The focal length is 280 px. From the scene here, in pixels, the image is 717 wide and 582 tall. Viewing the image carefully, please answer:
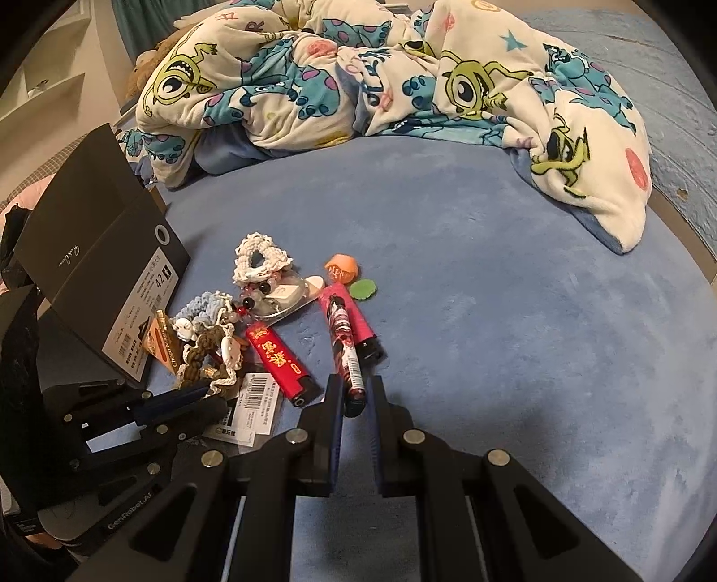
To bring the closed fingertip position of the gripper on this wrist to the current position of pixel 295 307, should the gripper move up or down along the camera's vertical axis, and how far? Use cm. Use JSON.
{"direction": "up", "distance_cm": 3.8}

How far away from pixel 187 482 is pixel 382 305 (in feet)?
0.543

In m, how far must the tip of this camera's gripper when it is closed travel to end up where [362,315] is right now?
0.066

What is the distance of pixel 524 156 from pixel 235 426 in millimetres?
431

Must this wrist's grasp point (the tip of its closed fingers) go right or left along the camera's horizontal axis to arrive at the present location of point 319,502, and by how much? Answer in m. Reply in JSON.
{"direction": "left", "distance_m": 0.019}

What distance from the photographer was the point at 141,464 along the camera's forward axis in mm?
89

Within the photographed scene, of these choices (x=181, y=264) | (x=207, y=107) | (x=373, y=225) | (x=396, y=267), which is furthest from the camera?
(x=207, y=107)

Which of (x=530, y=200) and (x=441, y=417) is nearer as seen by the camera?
(x=441, y=417)

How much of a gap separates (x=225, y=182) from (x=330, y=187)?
1.139 ft

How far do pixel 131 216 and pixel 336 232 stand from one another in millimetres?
230

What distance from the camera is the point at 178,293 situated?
276 millimetres

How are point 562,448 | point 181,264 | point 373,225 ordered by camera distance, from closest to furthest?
point 562,448
point 373,225
point 181,264

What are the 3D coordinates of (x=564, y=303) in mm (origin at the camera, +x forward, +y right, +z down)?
(155, 152, -4)

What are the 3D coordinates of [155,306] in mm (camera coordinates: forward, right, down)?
(240, -213, -2)

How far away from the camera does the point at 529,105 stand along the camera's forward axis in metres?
0.265

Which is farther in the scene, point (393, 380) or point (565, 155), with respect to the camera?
point (565, 155)

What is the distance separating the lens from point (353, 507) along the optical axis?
0.115 meters

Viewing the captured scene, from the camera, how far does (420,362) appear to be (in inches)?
6.33

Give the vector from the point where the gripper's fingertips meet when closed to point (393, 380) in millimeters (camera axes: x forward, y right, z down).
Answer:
(28, 23, 6)

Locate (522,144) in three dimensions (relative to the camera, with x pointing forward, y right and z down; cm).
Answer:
(28.1, 23.7, -23.0)

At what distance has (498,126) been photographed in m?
0.339

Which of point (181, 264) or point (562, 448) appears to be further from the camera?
point (181, 264)

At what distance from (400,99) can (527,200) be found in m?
0.380

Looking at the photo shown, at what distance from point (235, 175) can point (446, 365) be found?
2.060 ft

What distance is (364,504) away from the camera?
0.377 ft

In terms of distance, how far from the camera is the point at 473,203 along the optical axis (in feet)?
0.839

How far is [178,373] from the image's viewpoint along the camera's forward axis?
174mm
